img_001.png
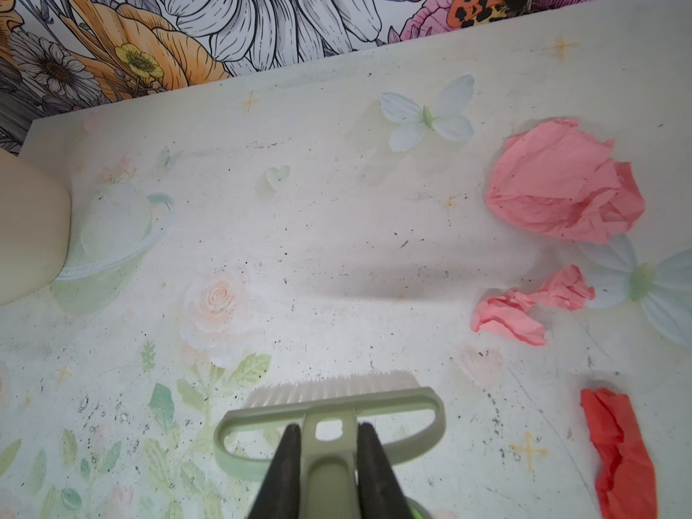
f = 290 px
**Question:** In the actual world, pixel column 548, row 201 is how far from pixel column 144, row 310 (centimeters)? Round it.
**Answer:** Approximately 46 cm.

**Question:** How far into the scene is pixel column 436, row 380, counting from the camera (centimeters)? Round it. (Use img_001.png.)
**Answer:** Approximately 26 cm.

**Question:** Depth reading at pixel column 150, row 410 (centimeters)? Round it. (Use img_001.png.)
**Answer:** Roughly 31 cm.

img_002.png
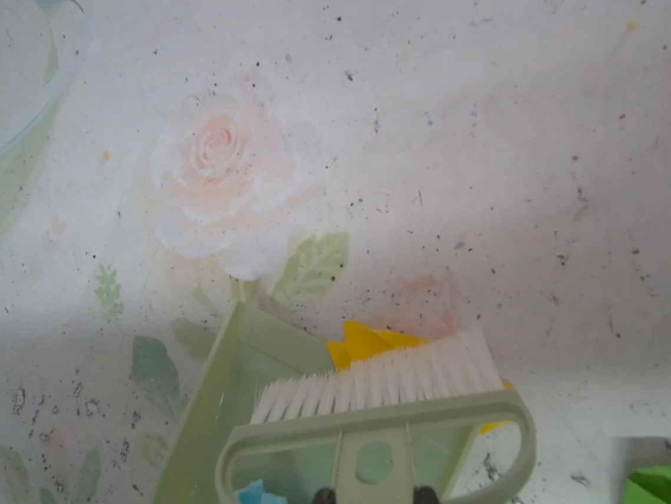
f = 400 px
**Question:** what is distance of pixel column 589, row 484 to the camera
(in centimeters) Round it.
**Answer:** Its depth is about 14 cm.

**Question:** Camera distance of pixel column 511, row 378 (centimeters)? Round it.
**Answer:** 16 cm or so.

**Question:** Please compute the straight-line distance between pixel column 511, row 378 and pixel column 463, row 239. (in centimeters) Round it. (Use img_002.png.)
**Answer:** I'd say 6 cm.

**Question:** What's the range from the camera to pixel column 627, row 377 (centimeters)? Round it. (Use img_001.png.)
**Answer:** 23 cm, roughly.

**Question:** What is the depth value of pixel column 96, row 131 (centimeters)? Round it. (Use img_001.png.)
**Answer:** Roughly 50 cm from the viewpoint.

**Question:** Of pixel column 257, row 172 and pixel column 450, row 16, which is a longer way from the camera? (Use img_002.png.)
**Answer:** Pixel column 257, row 172, by depth.

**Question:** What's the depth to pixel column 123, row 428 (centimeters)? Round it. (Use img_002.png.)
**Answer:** 25 cm from the camera.

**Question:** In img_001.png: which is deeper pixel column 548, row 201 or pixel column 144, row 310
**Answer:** Looks like pixel column 144, row 310.

